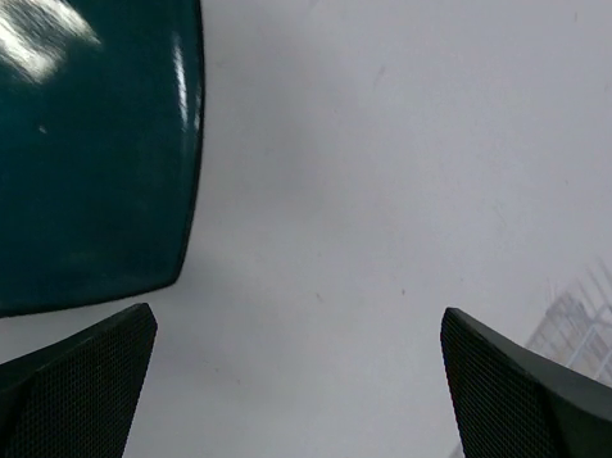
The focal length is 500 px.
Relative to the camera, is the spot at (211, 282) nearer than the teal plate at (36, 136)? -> no
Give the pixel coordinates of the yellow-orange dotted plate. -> no yellow-orange dotted plate in view
